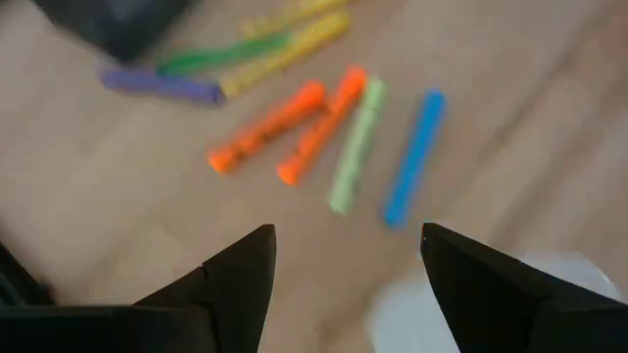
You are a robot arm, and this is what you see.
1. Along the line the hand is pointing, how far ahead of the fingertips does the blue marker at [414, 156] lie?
Approx. 0.173 m.
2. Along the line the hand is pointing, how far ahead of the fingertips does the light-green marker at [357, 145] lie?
Approx. 0.183 m.
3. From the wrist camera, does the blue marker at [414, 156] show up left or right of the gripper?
I'm going with right.
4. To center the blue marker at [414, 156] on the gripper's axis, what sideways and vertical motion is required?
It's 0.075 m right and 0.021 m down.
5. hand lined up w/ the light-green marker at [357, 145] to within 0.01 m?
no
